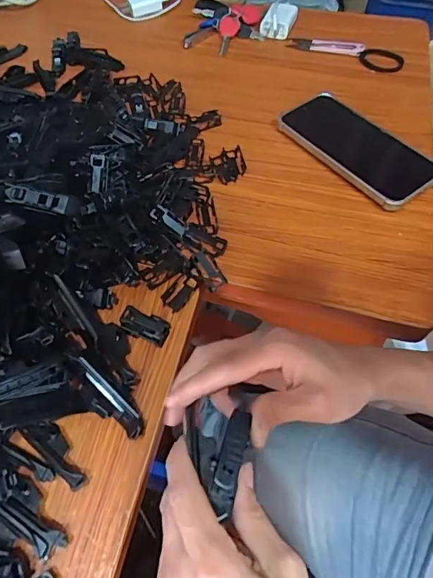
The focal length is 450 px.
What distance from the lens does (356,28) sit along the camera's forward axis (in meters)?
0.61

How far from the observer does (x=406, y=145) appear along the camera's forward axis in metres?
0.50

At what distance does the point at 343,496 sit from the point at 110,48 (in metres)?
0.60

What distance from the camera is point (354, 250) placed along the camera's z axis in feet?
1.42

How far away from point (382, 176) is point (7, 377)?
38.4 centimetres

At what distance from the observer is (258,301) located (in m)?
0.42

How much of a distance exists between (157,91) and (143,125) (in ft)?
0.26

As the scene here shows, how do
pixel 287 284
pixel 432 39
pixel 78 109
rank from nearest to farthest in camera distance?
pixel 287 284, pixel 78 109, pixel 432 39

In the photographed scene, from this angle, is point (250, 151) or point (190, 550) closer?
point (190, 550)

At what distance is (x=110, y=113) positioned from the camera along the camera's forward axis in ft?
1.62

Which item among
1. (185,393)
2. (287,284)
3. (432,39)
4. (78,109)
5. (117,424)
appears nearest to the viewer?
(185,393)

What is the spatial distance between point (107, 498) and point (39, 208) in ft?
0.73

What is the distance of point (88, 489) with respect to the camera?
1.075 feet

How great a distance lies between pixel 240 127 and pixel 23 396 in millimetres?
371

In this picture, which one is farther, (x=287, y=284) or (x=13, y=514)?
(x=287, y=284)

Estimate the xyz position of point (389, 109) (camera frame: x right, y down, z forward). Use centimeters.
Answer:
(20.3, -21.4, 52.9)

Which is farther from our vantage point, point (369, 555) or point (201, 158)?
point (201, 158)

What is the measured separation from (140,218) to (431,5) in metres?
1.30

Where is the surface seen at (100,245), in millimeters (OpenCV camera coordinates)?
(-96, -37, 358)

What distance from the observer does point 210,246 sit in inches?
16.63

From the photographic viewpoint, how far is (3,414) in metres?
0.31

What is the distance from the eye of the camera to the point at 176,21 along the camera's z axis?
626mm

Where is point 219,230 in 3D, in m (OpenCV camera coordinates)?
(0.002, -0.060, 0.440)
